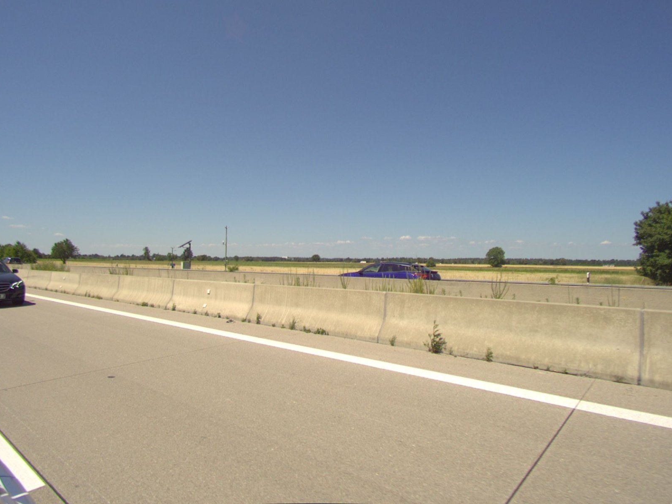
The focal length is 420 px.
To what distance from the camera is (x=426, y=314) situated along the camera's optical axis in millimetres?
6646

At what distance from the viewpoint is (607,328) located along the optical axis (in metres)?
5.16

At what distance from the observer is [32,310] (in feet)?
37.1

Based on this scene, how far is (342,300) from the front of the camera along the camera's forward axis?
25.5 feet

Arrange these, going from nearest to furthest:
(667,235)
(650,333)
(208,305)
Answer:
1. (650,333)
2. (208,305)
3. (667,235)

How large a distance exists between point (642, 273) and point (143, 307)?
3200 cm

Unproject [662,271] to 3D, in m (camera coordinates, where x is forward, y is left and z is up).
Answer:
(26.71, -20.08, -1.20)

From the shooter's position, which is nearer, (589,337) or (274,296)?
(589,337)

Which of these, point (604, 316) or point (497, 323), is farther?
point (497, 323)

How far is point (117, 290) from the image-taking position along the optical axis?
13692 millimetres

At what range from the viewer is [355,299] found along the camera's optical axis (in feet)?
25.0

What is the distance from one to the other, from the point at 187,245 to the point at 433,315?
152 feet

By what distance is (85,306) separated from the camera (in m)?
12.3

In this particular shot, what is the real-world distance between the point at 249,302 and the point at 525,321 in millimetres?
5813

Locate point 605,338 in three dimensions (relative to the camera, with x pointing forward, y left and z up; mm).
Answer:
(5199, -3240, -1013)

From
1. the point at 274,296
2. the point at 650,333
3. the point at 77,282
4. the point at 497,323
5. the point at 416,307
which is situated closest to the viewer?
the point at 650,333

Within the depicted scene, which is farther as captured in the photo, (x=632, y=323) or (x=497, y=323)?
(x=497, y=323)

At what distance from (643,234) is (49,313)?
1307 inches

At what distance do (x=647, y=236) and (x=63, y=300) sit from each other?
3307 cm

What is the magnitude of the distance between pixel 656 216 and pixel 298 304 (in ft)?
96.6

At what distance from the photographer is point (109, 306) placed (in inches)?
486

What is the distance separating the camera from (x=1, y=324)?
30.0 feet

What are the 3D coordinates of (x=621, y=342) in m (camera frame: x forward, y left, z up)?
(5.12, -3.37, -1.05)
